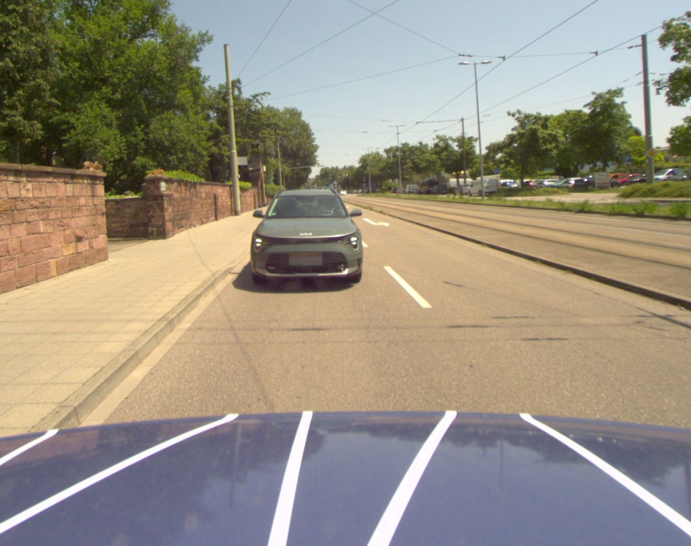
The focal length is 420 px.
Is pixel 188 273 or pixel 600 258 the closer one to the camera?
pixel 188 273

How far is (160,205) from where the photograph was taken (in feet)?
43.3

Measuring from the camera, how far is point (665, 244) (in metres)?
10.7

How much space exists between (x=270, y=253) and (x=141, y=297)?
2070 mm

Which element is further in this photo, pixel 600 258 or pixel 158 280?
pixel 600 258

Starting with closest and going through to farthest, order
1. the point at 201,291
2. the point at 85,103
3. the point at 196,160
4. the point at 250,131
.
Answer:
1. the point at 201,291
2. the point at 85,103
3. the point at 196,160
4. the point at 250,131

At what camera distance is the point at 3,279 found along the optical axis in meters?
5.96

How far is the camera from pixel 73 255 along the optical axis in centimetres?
776

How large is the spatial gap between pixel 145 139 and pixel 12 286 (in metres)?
29.7

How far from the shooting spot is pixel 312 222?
8.41 meters

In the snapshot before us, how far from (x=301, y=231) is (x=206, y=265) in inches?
139

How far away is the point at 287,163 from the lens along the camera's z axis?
73.4 m

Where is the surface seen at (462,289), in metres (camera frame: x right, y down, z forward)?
(1.87, 0.22, 7.28)

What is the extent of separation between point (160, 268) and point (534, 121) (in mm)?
46693

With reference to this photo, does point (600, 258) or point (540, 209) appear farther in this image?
point (540, 209)

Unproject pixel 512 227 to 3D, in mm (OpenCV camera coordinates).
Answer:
(5934, -1736, 15837)

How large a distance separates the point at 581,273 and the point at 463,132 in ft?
190

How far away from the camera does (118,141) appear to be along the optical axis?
2726cm

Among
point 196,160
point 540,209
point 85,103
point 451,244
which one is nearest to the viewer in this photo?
point 451,244

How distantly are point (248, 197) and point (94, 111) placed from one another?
1197 centimetres

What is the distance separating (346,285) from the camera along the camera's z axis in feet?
21.1

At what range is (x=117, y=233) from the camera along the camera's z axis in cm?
1365

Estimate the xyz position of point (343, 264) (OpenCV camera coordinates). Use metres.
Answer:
(-0.06, -0.16, 6.38)
